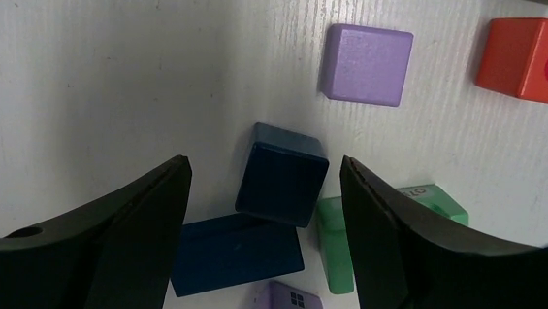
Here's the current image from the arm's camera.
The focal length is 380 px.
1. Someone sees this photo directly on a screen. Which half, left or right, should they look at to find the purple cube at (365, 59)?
Right
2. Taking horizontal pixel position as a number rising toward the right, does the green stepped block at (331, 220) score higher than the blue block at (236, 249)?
Yes
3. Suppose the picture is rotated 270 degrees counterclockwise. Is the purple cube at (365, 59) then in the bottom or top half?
Bottom
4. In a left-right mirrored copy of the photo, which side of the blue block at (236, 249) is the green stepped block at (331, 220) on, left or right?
Left
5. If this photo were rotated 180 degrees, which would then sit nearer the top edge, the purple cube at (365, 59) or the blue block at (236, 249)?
The blue block
